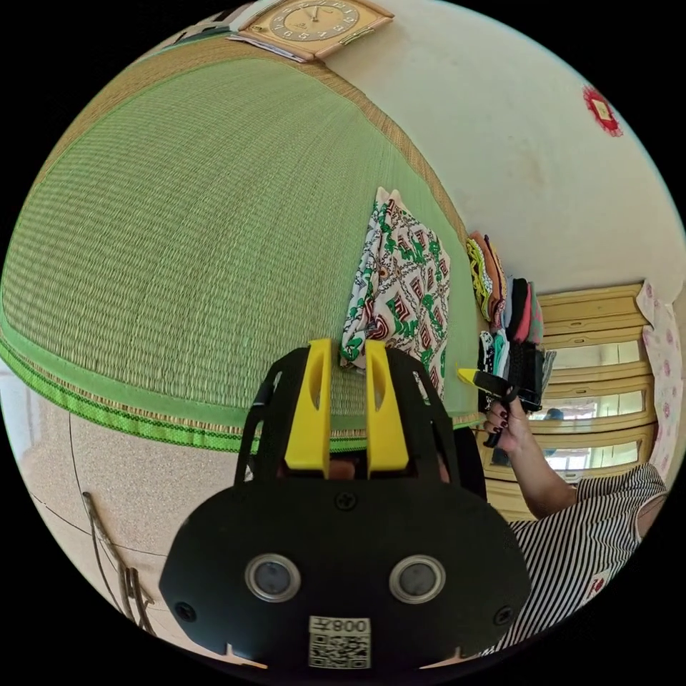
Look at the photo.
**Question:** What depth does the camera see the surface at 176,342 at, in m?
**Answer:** Around 0.115 m.

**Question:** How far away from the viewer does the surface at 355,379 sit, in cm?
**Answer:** The camera is 22.8 cm from the surface at 355,379.

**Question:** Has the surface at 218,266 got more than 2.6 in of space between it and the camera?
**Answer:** Yes.

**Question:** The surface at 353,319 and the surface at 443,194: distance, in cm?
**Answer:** About 88.0 cm apart.

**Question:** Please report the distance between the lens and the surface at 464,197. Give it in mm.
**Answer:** Close to 701 mm.

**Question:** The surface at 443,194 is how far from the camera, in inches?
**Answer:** 26.0 in or so.

